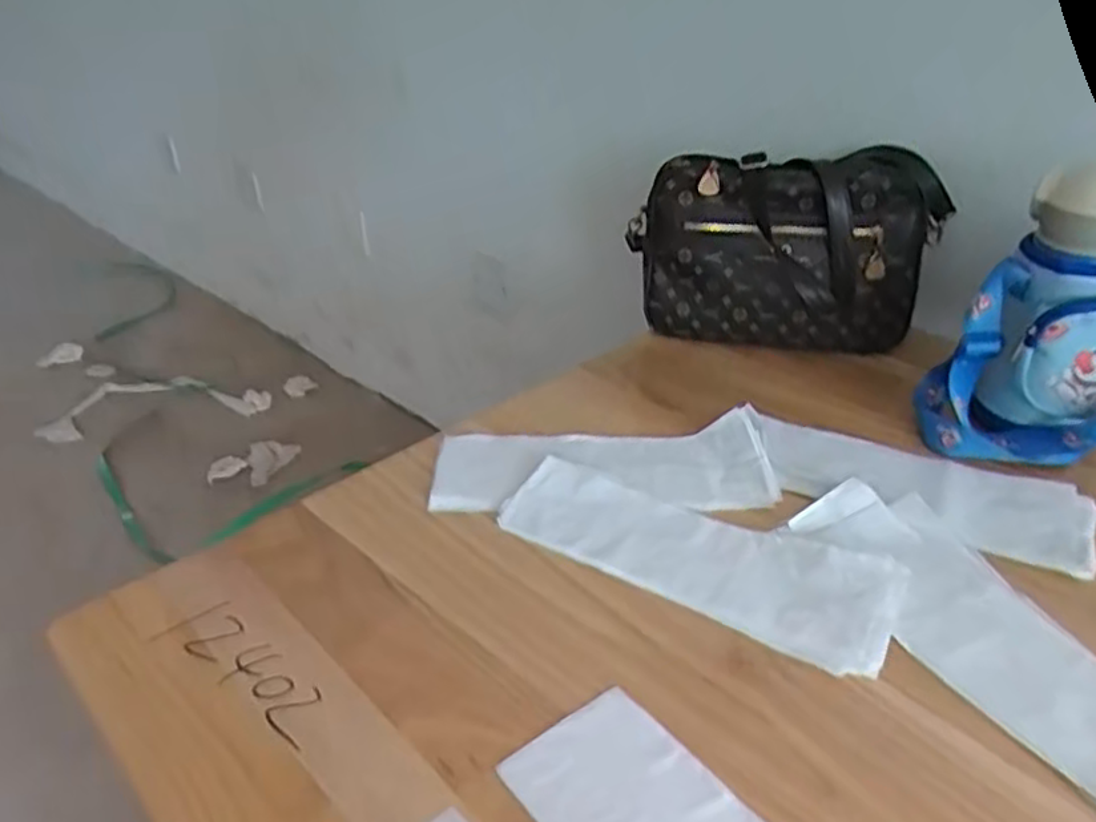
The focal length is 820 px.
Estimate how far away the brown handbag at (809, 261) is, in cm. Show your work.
Edges: (624, 238), (940, 238)
Real size ≈ 29.9 cm
Size in the image = 940 − 624 = 316 px
Distance from the camera = focal length × real size ÷ size in the image = 820 × 29.9 ÷ 316 = 77.6 cm
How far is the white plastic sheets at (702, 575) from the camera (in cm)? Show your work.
Edges: (500, 508), (892, 627)
Real size ≈ 27.3 cm
Size in the image = √((892 − 500)² + (627 − 508)²) = 410 px
Distance from the camera = focal length × real size ÷ size in the image = 820 × 27.3 ÷ 410 = 54.6 cm
